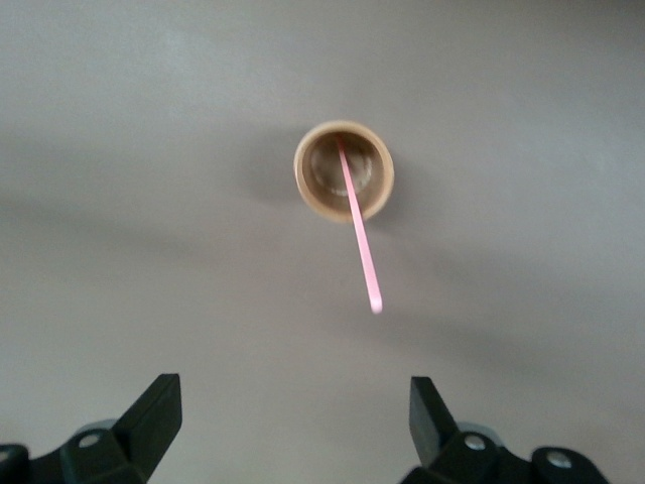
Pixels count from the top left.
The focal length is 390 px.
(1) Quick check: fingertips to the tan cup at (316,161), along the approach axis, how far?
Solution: 27.9 centimetres
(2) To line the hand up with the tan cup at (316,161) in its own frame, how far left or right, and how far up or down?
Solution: 0.5 centimetres to the right, then 11.8 centimetres up
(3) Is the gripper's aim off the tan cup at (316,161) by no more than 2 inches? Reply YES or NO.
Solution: NO
